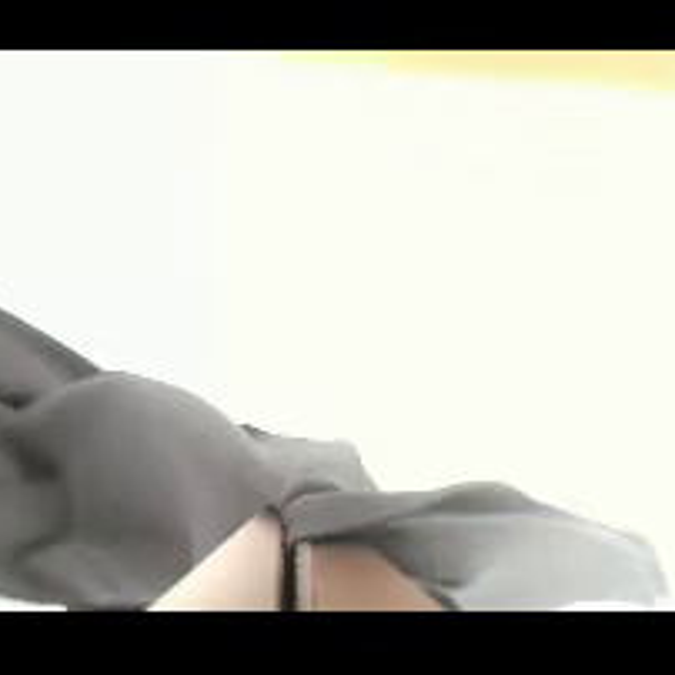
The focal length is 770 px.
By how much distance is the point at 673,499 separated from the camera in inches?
20.27

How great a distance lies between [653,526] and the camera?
1.676ft

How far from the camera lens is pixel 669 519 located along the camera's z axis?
1.677ft

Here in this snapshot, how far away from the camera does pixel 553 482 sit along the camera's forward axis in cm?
52.8

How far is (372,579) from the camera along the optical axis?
0.468 ft
